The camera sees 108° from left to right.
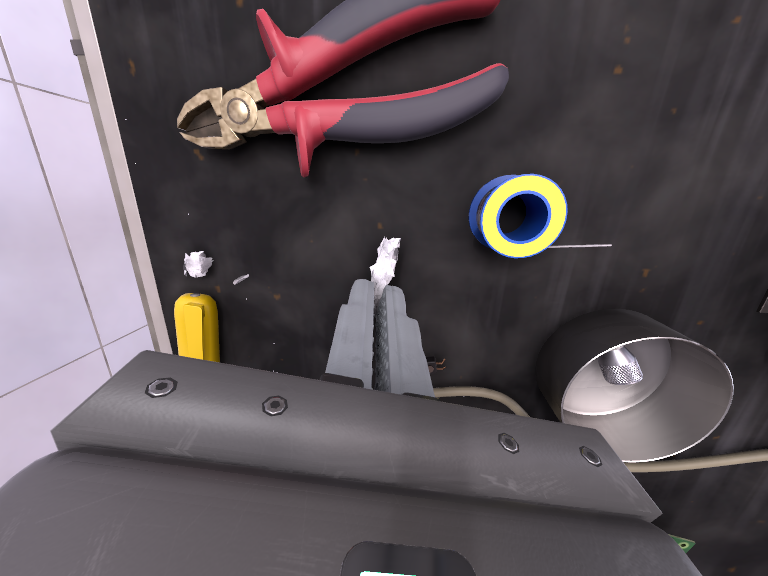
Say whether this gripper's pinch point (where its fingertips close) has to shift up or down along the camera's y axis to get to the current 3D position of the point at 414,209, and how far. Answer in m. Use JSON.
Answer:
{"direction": "up", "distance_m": 0.049}

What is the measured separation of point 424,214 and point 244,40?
4.86 inches

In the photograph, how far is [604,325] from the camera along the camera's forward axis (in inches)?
5.76

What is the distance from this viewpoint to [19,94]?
0.387 m

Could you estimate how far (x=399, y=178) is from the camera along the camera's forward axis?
0.151 metres

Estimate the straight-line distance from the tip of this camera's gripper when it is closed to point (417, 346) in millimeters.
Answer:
52

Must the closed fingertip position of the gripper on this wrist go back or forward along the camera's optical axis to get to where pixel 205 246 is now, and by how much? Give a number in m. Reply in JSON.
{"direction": "forward", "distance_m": 0.023}

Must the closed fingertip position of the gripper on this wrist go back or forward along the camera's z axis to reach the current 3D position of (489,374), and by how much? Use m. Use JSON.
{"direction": "forward", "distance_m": 0.031}

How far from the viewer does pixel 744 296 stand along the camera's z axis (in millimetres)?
151

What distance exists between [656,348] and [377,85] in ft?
0.701

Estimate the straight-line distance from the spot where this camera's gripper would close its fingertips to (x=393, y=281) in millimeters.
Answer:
22

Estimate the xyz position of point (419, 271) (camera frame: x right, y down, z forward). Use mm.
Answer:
(21, -10, 166)

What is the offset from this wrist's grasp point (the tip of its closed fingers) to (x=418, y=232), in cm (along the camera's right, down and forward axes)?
(2.4, -3.7, 0.6)

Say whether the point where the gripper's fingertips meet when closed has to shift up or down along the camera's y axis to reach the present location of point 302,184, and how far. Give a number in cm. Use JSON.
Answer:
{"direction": "up", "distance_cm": 6.4}

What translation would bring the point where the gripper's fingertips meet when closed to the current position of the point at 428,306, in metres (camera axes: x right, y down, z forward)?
(0.032, 0.006, 0.020)

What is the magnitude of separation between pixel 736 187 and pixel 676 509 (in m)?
0.222

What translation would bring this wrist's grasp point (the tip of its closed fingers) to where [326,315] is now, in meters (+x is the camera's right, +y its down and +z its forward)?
(-0.033, 0.012, 0.029)

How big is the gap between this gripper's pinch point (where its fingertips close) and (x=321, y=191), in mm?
67

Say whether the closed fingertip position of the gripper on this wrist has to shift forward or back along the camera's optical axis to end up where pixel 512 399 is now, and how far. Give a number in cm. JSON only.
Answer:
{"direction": "forward", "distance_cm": 3.1}

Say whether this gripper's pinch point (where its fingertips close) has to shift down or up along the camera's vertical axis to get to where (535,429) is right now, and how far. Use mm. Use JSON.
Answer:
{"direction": "down", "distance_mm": 28}
